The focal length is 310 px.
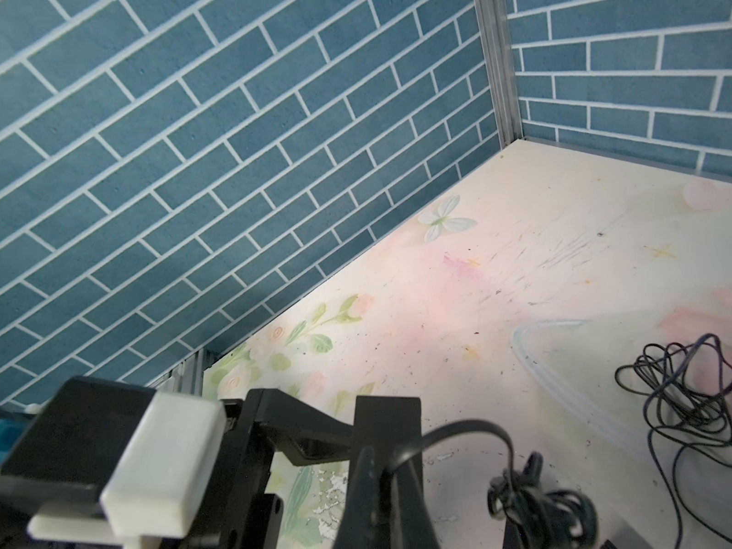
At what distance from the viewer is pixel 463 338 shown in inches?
13.95

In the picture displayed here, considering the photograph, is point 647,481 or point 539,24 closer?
point 647,481

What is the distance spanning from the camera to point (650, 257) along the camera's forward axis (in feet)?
1.03

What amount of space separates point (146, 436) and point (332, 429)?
99 millimetres

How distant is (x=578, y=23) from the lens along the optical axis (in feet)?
1.38

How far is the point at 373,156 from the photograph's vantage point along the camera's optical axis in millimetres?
565

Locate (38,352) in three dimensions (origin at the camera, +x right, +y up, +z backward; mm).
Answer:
(-521, -118, -515)

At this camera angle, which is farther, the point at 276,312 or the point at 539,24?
the point at 276,312

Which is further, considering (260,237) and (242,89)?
(260,237)

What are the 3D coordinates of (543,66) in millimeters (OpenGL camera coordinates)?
(289, 317, -500)

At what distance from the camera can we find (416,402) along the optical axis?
13.0 centimetres

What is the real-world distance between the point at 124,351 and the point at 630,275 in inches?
29.81

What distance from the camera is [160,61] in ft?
1.36

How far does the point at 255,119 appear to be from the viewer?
47.7 cm

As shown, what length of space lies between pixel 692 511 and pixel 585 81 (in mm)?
504

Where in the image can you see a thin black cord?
[469, 423]

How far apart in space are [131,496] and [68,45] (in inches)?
19.93

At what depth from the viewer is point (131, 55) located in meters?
0.40
